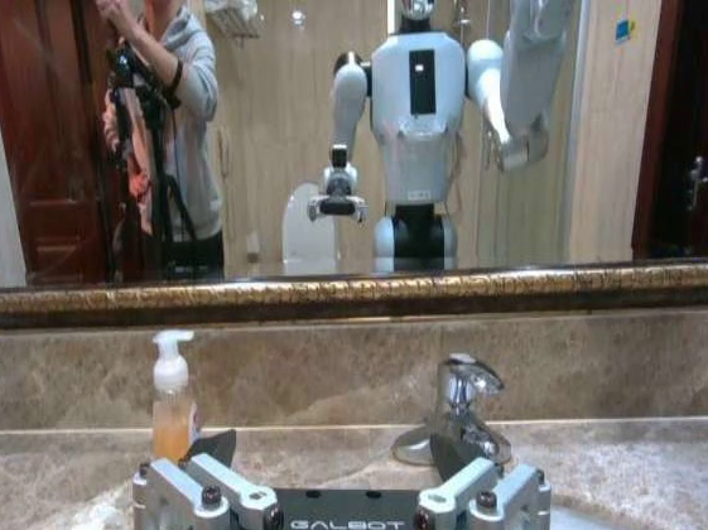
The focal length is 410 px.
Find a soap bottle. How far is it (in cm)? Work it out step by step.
Pixel: (172, 393)
Edges: (155, 396), (191, 396)
Size in the image = 191 - 155 = 36 px
Physical size ≈ 3.7 cm
Distance from the camera = focal length × physical size / size in the image = 410 × 3.7 / 36 = 42.1 cm
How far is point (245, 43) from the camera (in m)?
2.361
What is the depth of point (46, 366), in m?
0.544
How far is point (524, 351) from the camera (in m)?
0.500
